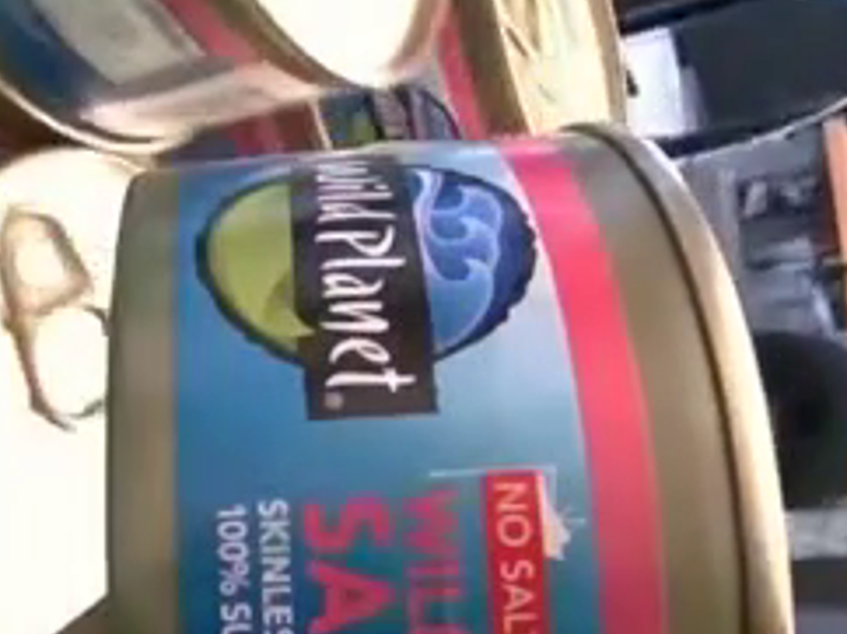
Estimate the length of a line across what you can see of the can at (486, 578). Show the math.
True size ≈ 4.6 cm
Edges: (114, 588), (786, 570)
Size in the image = sqrt((786 - 114)^2 + (588 - 570)^2) = 672 px
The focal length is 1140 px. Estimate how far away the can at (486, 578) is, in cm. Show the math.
Depth = focal length * true size / size in the image = 1140 * 4.6 / 672 = 7.8 cm
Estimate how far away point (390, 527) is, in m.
0.076
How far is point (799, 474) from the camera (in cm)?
304.6
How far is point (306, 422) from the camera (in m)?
0.079
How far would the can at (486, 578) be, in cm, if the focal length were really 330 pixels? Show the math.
Depth = focal length * true size / size in the image = 330 * 4.6 / 672 = 2.3 cm
